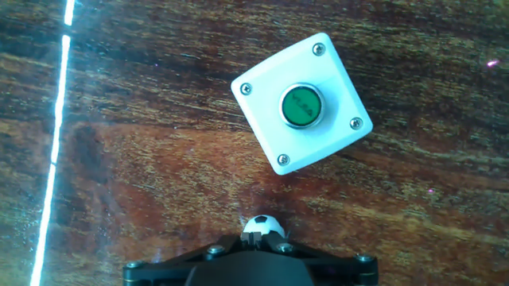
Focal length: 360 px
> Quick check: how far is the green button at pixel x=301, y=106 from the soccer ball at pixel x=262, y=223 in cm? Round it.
Best guess: 11cm.
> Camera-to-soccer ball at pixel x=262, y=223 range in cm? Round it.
About 29cm.
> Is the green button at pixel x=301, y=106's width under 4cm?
Yes
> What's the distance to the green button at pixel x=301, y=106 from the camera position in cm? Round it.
22cm or so.
